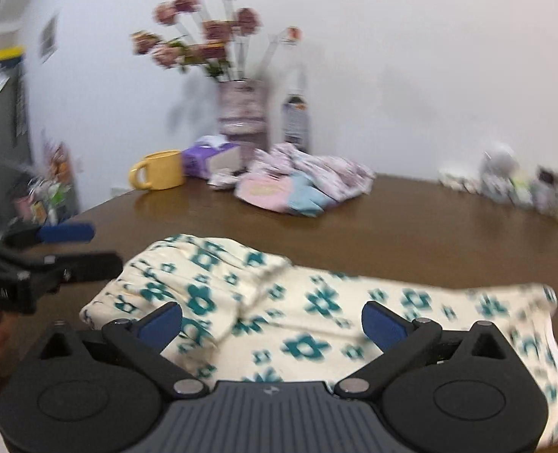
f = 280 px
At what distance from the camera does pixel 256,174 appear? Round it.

about 52cm

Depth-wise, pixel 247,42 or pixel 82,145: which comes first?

pixel 247,42

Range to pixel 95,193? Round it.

about 139cm

